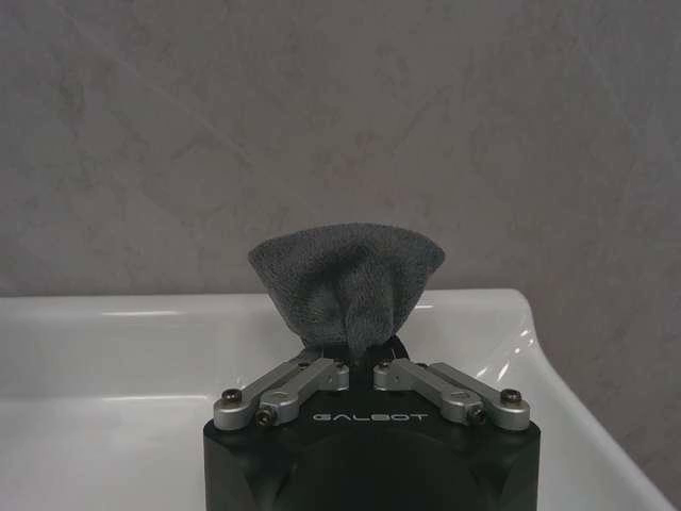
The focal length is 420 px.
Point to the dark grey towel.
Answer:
(347, 270)

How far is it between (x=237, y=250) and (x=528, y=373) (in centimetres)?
21.8

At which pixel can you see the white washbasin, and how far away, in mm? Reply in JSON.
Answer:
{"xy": [106, 320], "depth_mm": 278}

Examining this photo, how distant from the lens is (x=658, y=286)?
0.352 m

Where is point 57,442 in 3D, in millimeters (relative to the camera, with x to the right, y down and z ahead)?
(-177, 117, 262)

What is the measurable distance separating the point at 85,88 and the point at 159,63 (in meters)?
0.046

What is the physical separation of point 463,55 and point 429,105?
0.114 ft

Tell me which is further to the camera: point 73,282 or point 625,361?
point 625,361

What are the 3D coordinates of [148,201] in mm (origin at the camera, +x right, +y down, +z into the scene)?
(-122, -37, 270)

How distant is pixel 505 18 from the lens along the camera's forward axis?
0.806 feet

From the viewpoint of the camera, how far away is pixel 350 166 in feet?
0.902

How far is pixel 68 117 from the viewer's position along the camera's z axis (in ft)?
0.798

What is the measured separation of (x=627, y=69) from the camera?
26.8 centimetres

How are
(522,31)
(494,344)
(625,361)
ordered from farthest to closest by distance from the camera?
1. (625,361)
2. (494,344)
3. (522,31)

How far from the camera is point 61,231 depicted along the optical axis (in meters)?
0.273

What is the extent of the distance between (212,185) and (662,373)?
1.475 ft

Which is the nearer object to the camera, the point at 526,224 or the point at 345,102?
the point at 345,102

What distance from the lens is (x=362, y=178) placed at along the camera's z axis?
279 mm

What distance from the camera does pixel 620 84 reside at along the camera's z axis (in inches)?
10.67
